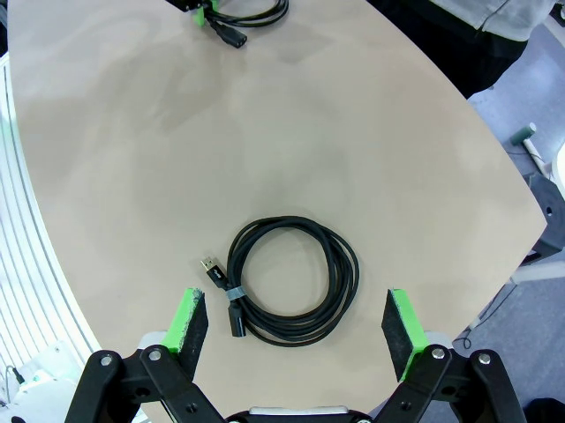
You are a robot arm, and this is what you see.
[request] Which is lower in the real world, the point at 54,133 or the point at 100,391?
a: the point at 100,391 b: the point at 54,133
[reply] b
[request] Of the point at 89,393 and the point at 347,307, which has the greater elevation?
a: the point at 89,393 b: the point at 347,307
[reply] a
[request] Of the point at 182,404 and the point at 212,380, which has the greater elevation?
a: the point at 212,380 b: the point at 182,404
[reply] b
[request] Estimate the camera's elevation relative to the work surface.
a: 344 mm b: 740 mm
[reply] a
